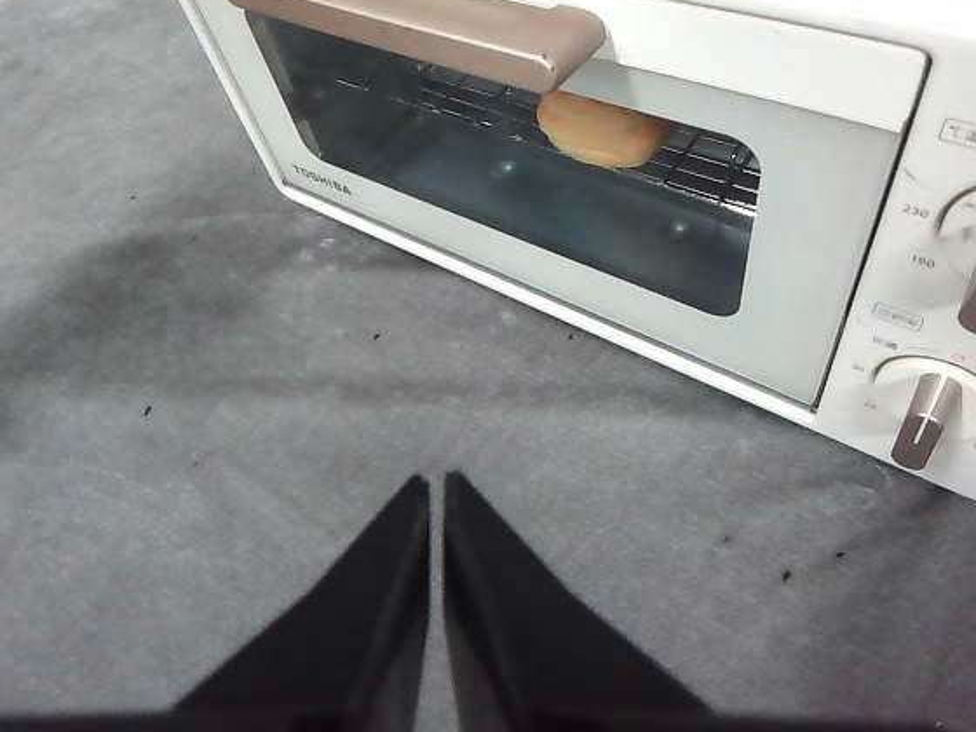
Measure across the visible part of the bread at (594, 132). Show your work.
Physical size ≈ 4.9 cm
Edge pixels: (538, 116), (657, 150)
Size in the image = √((657 − 538)² + (150 − 116)²) = 124 px
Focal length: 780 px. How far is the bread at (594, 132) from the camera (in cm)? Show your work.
Distance = focal length × physical size / size in the image = 780 × 4.9 / 124 = 30.8 cm
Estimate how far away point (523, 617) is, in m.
0.080
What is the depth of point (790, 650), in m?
0.286
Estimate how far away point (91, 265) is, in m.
0.494
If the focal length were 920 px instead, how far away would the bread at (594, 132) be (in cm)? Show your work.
Distance = focal length × physical size / size in the image = 920 × 4.9 / 124 = 36.4 cm
